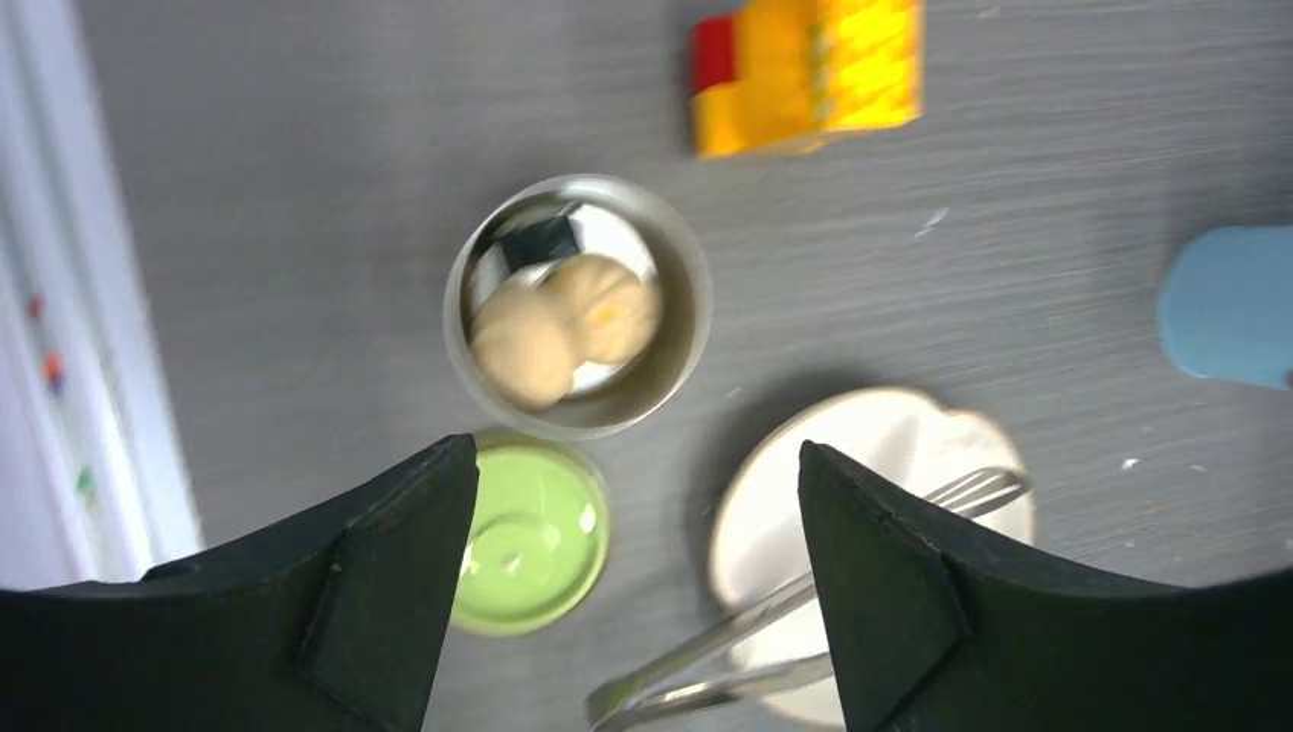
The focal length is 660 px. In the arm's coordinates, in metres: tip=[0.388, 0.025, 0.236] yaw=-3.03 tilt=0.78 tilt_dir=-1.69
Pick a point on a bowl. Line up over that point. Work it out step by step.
Bowl: pixel (590, 415)
Where the gripper would land: (563, 371)
Offset right in the image ~ 0.015 m
Offset up in the image ~ -0.024 m
Image right, in the arm's axes = (cos(yaw), sin(yaw)) = (cos(-3.03), sin(-3.03)) = (-0.994, -0.111)
Image up, in the arm's axes = (-sin(yaw), cos(yaw)) = (0.111, -0.994)
Move = offset right * image right + offset up * image up = 0.015 * (-0.994, -0.111) + (-0.024) * (0.111, -0.994) = (-0.018, 0.022) m
Target = tip + move = (0.388, 0.025) + (-0.018, 0.022) = (0.370, 0.047) m
Length of the move = sqrt((-0.018)**2 + 0.022**2) = 0.028 m
Already lined up (within 0.02 m)? 0.028 >= 0.02, so no
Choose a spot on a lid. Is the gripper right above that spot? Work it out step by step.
Lid: pixel (540, 532)
Where the gripper would land: (563, 371)
Offset right in the image ~ -0.009 m
Offset up in the image ~ -0.096 m
Image right, in the arm's axes = (cos(yaw), sin(yaw)) = (cos(-3.03), sin(-3.03)) = (-0.994, -0.111)
Image up, in the arm's axes = (-sin(yaw), cos(yaw)) = (0.111, -0.994)
Move = offset right * image right + offset up * image up = -0.009 * (-0.994, -0.111) + (-0.096) * (0.111, -0.994) = (-0.002, 0.096) m
Target = tip + move = (0.388, 0.025) + (-0.002, 0.096) = (0.386, 0.121) m
Length of the move = sqrt((-0.002)**2 + 0.096**2) = 0.096 m
Lined up (within 0.02 m)? 0.096 >= 0.02, so no
